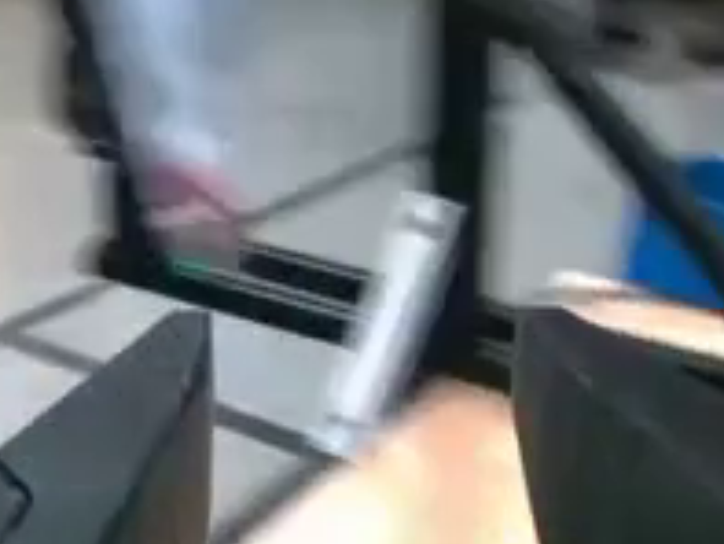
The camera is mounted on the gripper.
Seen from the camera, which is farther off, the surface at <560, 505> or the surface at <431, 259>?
the surface at <431, 259>
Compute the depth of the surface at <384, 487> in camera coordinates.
Around 62 centimetres.
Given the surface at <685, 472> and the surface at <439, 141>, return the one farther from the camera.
I think the surface at <439, 141>.
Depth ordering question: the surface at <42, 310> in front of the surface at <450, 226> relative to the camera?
No.
